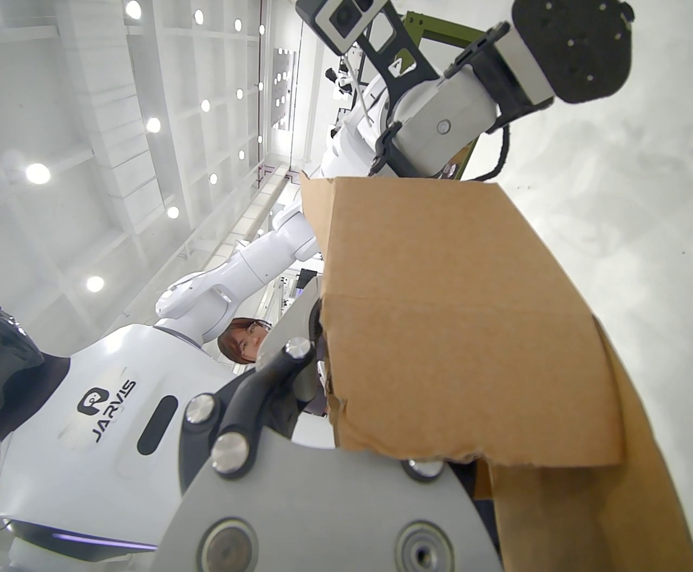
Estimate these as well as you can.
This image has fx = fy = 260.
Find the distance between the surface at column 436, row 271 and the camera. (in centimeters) Around 7.4 cm.
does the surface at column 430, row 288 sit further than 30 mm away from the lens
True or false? True.
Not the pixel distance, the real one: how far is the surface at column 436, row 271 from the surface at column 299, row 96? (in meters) roughly 7.800 m
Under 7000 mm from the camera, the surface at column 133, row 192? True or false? True.
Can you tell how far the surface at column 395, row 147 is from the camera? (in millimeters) Depth: 157 mm.
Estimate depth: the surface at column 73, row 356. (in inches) About 13.6 in.
